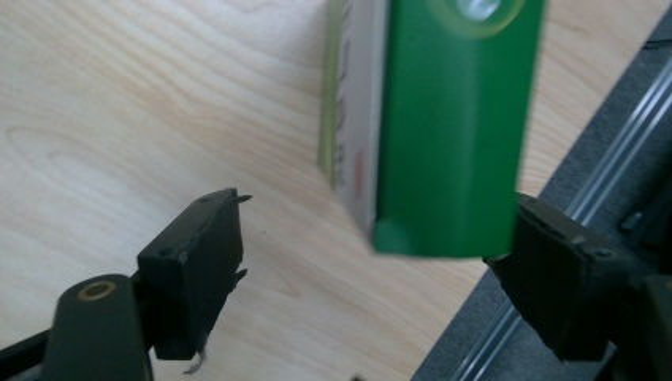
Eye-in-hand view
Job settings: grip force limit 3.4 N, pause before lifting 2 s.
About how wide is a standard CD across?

About 12 centimetres

Given the carton located at (431,119) and the spot at pixel (103,178), return the one farther from the camera.

The spot at pixel (103,178) is the more distant one.

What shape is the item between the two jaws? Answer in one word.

Cuboid

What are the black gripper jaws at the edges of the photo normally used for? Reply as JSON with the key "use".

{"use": "grasping and holding objects"}

Depth of the spot at pixel (580,99) from the viewer? No need to be exact.

Close to 9 in.

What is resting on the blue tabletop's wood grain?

The tabletop is pale tan, not blue.

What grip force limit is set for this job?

The grip force limit is 3.4 N.

Please report the distance between the lens and the spot at pixel (249,173). No need to be exact.

Depth: 8 in.

Depth estimate for the spot at pixel (596,169), please. No need to be exact.

The spot at pixel (596,169) sits about 37 in away.

